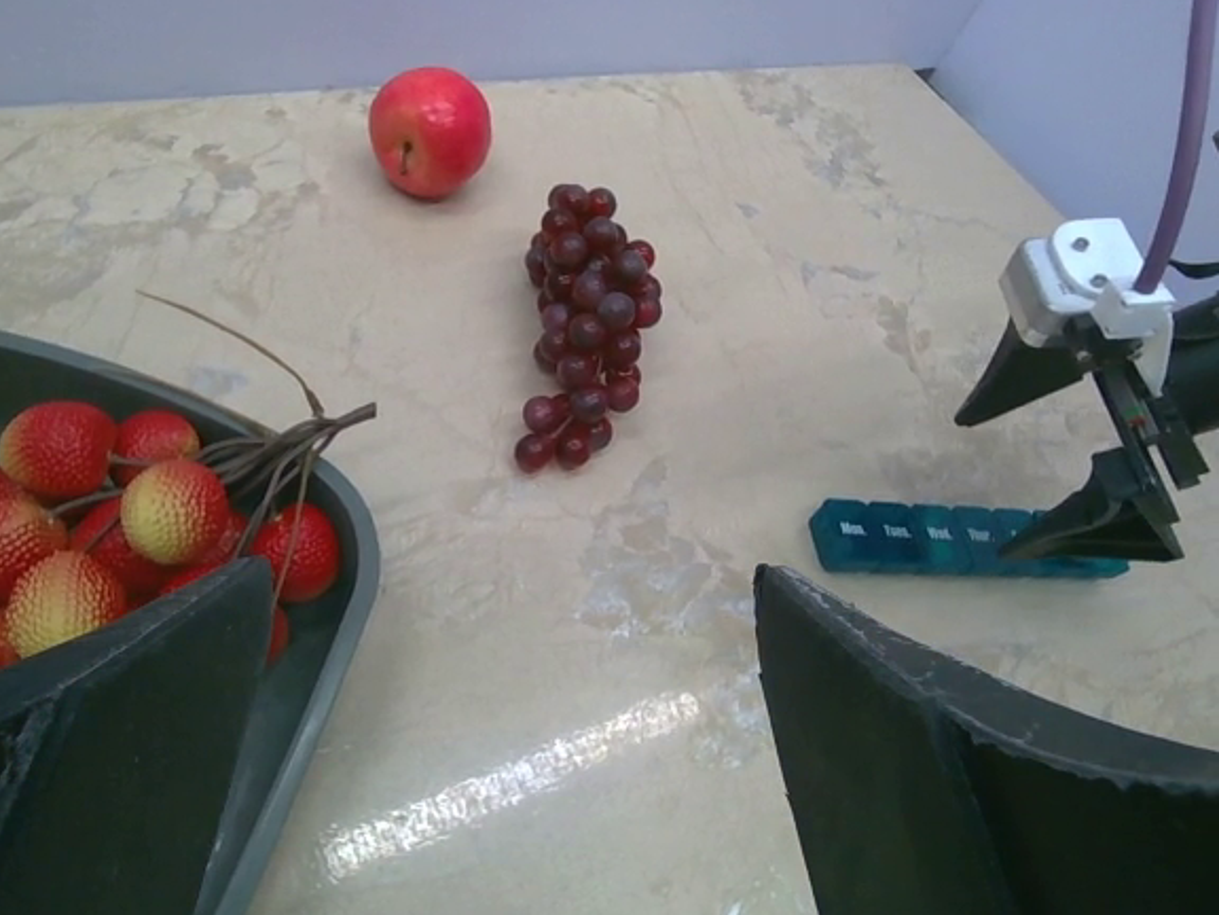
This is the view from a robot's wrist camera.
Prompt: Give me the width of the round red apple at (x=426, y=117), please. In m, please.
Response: 0.076 m

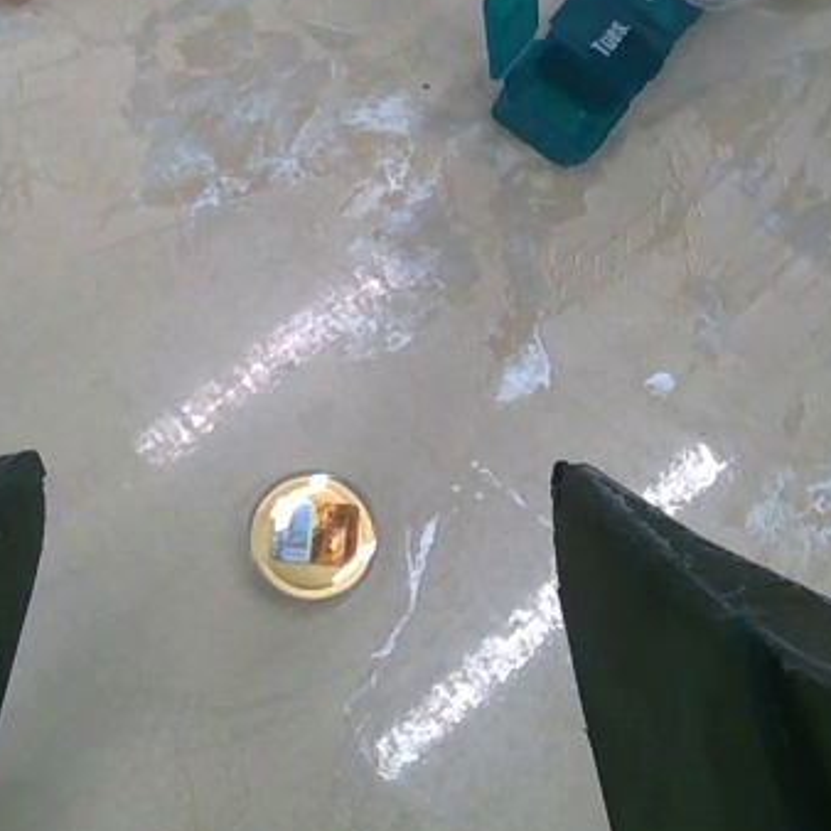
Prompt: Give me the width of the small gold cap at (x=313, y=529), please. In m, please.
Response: 0.037 m

